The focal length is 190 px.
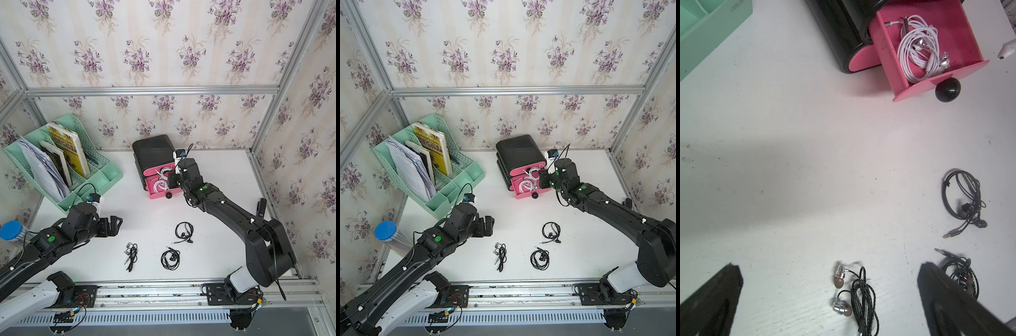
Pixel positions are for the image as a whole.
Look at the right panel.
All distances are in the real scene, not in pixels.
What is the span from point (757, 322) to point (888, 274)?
0.167m

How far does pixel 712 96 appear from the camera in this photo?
0.741 feet

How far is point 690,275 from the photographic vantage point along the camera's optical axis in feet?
0.586

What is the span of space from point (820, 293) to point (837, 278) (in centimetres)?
2.5

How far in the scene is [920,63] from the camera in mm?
278

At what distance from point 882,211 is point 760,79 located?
0.822 feet

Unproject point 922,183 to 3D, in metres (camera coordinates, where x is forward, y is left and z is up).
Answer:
(0.325, -0.121, -0.024)

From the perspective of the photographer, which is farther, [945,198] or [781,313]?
[945,198]

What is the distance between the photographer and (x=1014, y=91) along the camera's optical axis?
51.2cm

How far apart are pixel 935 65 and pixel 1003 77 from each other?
0.359 metres

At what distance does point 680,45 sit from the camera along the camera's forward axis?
18.9 centimetres

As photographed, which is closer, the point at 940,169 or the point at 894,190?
the point at 894,190

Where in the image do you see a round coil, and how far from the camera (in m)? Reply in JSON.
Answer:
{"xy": [961, 198], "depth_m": 0.350}

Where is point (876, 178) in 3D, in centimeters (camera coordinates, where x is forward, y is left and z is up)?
(29.2, -4.2, -1.5)

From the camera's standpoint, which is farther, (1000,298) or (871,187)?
(1000,298)

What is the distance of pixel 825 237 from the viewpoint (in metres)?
0.242

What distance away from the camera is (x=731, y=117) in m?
0.229

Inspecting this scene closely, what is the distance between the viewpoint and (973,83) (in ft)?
1.484
